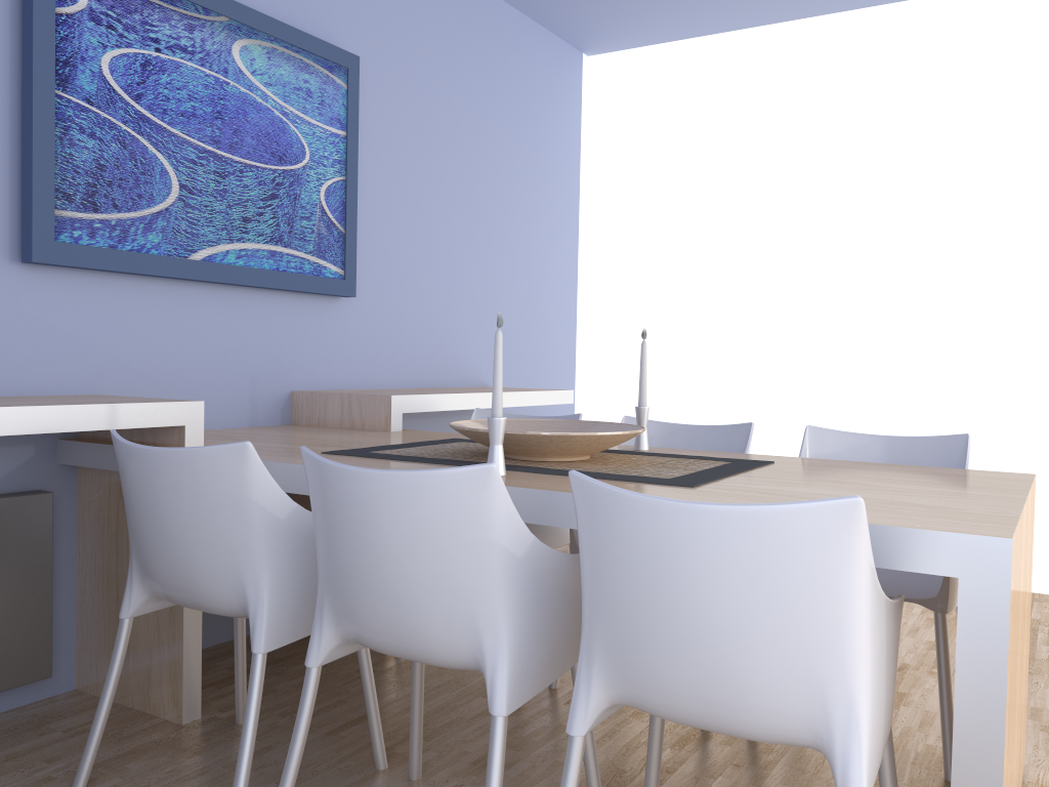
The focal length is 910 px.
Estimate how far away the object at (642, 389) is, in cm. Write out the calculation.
Endpoints: (641, 332), (641, 450)
True size: about 33.3 cm
Size in pixels = 450 - 332 = 118 px
Depth = focal length * true size / size in pixels = 910 * 33.3 / 118 = 256.8 cm
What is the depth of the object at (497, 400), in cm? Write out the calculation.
Endpoints: (499, 314), (499, 473)
True size: about 33.6 cm
Size in pixels = 473 - 314 = 159 px
Depth = focal length * true size / size in pixels = 910 * 33.6 / 159 = 192.3 cm
